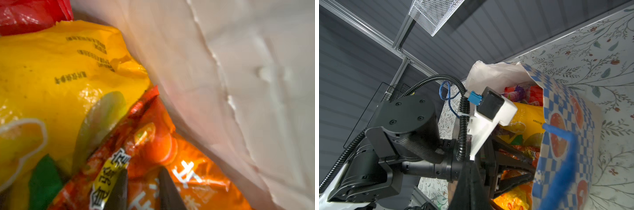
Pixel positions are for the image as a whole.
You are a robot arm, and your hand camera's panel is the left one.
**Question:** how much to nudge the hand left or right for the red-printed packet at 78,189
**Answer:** In the left-right direction, the red-printed packet at 78,189 is displaced from the claw by 3.4 centimeters left.

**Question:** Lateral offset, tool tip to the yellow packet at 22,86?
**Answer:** The left/right gap between the gripper fingers and the yellow packet at 22,86 measures 5.4 centimeters left.

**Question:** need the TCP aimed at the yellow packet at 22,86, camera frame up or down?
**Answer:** For the fingers to point right at the yellow packet at 22,86, the wrist-cam view says move up.

